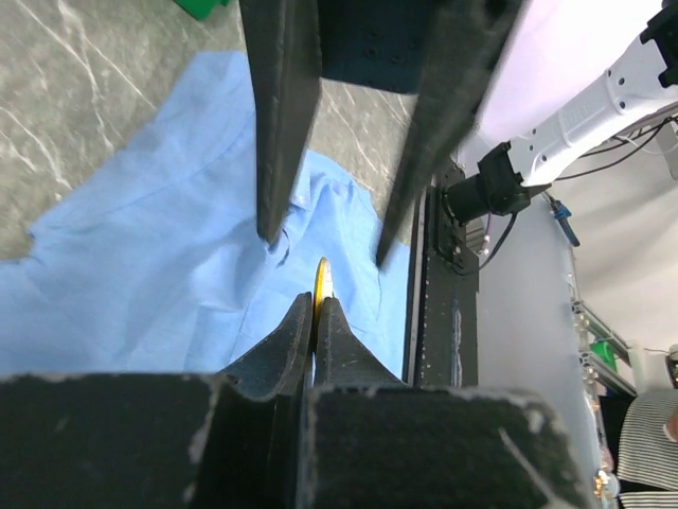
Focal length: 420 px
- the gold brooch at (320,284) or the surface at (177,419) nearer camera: surface at (177,419)
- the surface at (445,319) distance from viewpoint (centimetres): 55.6
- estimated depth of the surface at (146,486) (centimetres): 2.9
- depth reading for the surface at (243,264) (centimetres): 26.1
